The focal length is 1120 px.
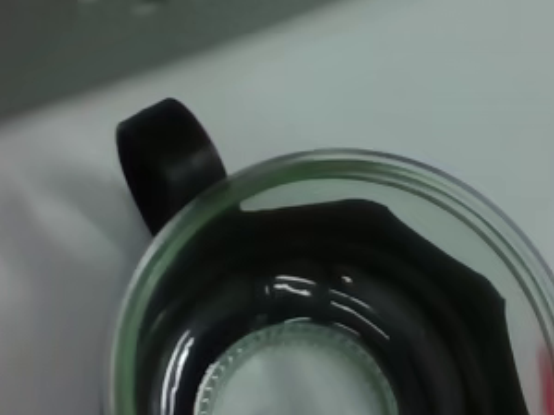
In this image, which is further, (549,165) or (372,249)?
(549,165)

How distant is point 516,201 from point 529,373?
0.163 ft

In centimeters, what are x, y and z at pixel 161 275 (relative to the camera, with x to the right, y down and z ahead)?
(-1.9, 1.1, 18.3)

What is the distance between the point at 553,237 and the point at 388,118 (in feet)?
0.140

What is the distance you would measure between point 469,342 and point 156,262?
61mm

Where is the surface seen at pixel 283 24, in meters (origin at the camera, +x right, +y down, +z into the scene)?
(0.001, -0.039, 0.239)

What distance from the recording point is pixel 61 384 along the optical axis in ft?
0.683

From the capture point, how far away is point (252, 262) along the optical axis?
19.9cm

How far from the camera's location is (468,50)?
24.7 cm

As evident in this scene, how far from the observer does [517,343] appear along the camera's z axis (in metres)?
0.200

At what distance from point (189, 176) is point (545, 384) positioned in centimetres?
7.3

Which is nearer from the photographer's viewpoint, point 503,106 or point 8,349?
point 8,349

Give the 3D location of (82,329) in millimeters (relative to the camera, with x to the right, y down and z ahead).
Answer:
(-37, 23, 212)

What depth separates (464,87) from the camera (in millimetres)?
244

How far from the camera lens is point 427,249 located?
0.658ft

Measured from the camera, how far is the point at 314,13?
0.796 feet

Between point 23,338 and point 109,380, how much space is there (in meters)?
0.041

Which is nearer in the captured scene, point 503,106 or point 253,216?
point 253,216

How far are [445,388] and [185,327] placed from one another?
49mm

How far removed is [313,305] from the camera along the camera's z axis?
0.209 metres

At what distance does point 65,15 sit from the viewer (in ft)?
0.599
